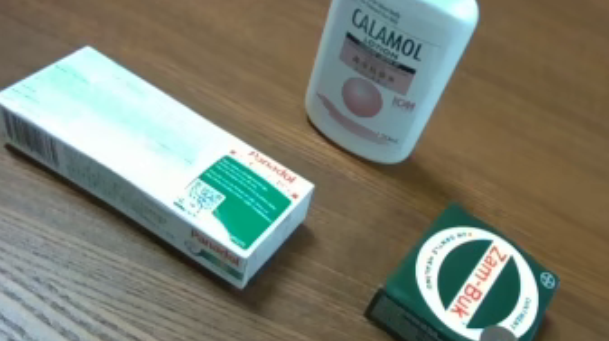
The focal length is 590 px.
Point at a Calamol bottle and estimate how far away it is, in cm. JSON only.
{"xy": [405, 9], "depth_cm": 23.9}
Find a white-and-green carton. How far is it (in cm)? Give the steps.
Pixel: (84, 116)
Edges: (24, 80), (283, 241)
Apparent size = √((283 − 24)² + (241 − 80)²) = 305 px
True size ≈ 12.2 cm
Depth = focal length × true size ÷ apparent size = 590 × 12.2 ÷ 305 = 23.6 cm
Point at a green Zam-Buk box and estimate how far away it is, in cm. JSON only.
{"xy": [461, 302], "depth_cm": 24.0}
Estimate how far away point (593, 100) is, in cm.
41.8
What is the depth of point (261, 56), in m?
0.330
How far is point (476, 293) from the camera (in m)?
0.244
